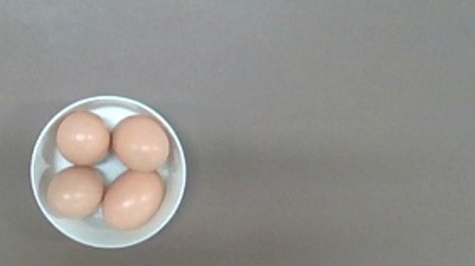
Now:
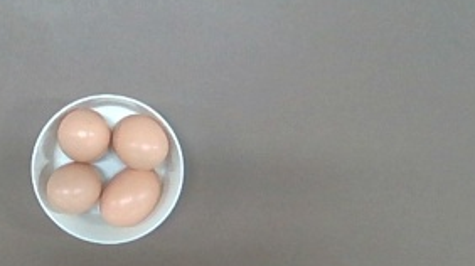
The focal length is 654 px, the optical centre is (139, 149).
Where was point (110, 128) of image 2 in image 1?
[109, 130]
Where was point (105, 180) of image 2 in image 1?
[106, 184]
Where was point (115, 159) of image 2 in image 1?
[116, 161]
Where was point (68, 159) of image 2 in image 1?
[68, 162]
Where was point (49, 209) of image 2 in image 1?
[51, 215]
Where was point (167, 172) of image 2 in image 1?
[170, 173]
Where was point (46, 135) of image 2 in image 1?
[44, 139]
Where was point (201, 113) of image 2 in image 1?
[202, 111]
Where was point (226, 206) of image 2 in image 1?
[232, 205]
